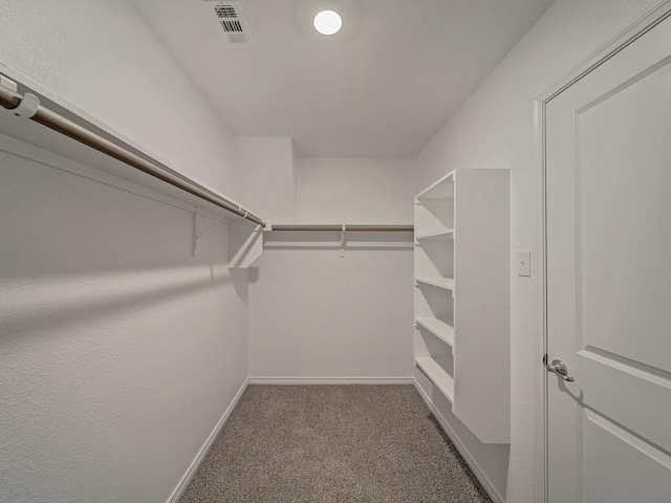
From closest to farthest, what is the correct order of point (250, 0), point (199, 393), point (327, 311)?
point (250, 0)
point (199, 393)
point (327, 311)

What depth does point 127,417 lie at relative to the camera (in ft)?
3.45

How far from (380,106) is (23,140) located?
5.85ft

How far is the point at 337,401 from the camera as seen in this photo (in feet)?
7.83

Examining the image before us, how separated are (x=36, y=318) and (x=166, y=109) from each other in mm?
1108

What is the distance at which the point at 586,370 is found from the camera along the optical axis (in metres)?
0.97

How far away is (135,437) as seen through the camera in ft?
3.59

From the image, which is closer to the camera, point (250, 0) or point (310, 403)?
point (250, 0)

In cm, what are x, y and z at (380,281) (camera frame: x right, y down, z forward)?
(47, 32, 281)

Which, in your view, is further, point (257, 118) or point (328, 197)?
point (328, 197)

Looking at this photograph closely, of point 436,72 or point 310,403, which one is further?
point 310,403

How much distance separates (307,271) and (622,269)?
229cm

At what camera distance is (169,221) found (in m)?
1.37

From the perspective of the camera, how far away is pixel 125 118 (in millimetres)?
1079

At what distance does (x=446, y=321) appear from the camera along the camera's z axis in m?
2.08

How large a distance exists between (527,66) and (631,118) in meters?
0.62

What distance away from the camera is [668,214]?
0.74 meters

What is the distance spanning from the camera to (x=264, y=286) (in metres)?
2.76

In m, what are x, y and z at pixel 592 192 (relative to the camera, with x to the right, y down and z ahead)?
(0.91, -0.21, 0.94)

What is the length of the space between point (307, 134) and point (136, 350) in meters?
1.96

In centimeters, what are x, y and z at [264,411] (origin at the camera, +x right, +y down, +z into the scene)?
(-60, 135, 224)

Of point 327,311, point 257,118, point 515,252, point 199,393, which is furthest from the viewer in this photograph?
point 327,311

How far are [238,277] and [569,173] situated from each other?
2372 mm
